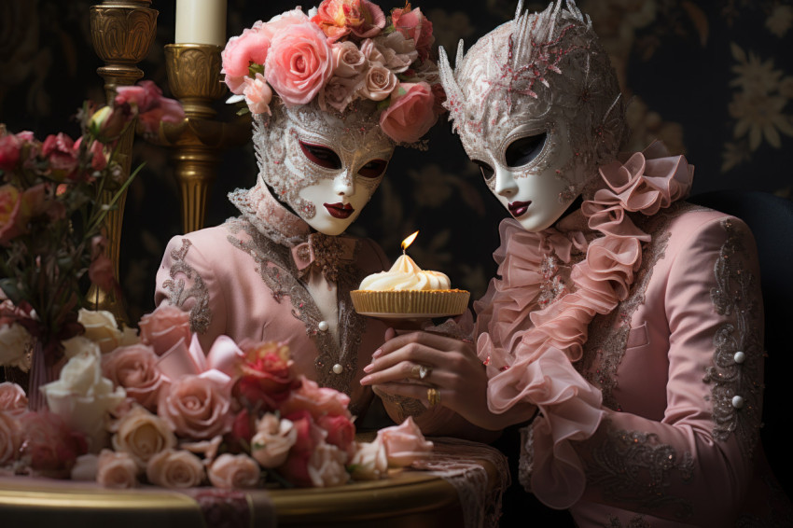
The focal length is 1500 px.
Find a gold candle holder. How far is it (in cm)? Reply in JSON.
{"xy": [197, 126], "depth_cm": 214.8}
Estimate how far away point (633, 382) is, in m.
1.858
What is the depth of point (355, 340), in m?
1.959
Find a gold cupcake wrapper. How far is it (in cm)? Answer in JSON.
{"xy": [410, 301], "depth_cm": 171.0}
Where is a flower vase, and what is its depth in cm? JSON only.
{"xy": [39, 377], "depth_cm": 157.7}
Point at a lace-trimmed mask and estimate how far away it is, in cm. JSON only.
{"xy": [322, 160], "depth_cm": 192.3}
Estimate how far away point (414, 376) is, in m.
1.766
